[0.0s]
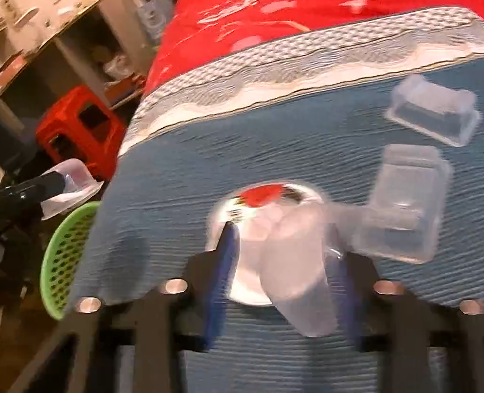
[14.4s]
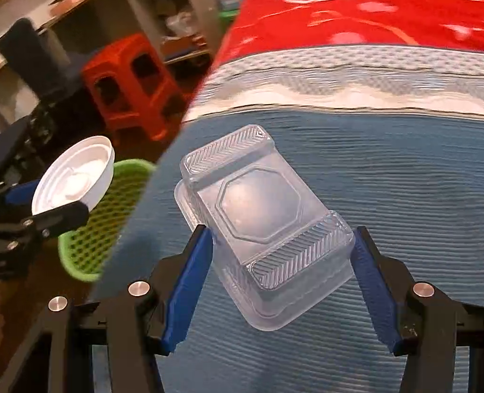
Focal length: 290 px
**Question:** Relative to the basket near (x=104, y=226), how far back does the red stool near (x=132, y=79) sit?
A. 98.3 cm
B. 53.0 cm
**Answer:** B. 53.0 cm

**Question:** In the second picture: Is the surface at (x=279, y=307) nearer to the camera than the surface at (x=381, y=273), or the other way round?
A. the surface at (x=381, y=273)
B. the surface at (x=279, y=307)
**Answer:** A. the surface at (x=381, y=273)

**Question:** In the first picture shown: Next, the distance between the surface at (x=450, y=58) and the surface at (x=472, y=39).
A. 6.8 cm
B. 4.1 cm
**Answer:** A. 6.8 cm

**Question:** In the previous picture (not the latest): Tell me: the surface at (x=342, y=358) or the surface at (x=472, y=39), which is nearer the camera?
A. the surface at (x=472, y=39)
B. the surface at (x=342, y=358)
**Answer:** B. the surface at (x=342, y=358)

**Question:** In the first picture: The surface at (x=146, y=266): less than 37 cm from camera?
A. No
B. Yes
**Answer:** B. Yes

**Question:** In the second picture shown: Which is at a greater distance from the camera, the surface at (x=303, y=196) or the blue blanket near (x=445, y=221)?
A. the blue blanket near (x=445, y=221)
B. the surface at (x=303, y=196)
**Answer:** A. the blue blanket near (x=445, y=221)

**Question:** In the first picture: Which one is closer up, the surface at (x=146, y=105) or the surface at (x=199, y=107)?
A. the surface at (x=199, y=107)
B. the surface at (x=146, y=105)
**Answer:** A. the surface at (x=199, y=107)

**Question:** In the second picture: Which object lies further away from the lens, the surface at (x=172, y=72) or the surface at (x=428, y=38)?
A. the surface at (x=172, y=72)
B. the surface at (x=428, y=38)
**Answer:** A. the surface at (x=172, y=72)

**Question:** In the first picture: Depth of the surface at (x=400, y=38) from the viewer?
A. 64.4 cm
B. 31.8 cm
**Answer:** B. 31.8 cm

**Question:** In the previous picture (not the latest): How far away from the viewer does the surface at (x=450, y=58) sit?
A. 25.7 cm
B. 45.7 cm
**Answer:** A. 25.7 cm

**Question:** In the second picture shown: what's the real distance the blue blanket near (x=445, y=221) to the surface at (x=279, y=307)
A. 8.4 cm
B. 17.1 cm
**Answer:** B. 17.1 cm

